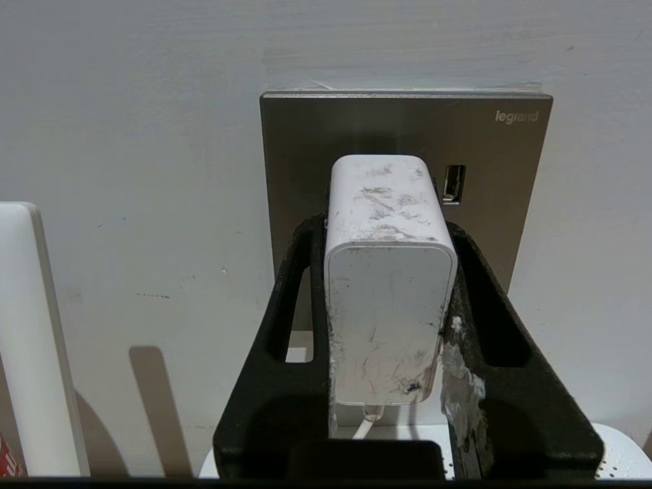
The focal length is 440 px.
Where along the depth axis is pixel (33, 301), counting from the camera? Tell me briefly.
The picture puts pixel (33, 301) at a depth of 11.0 centimetres.
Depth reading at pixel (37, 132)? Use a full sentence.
In this image, the depth of pixel (37, 132) is roughly 14.9 centimetres.
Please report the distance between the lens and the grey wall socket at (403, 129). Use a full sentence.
The distance between the lens and the grey wall socket at (403, 129) is 13.5 centimetres.
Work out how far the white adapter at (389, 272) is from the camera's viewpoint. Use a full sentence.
The white adapter at (389, 272) is at a depth of 9.7 centimetres.
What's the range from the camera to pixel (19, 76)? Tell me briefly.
The range from the camera to pixel (19, 76) is 14.3 centimetres.
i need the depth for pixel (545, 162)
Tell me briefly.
The picture puts pixel (545, 162) at a depth of 14.7 centimetres.
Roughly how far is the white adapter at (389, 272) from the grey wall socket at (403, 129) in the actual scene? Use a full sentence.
The distance separating the white adapter at (389, 272) and the grey wall socket at (403, 129) is roughly 5.7 centimetres.
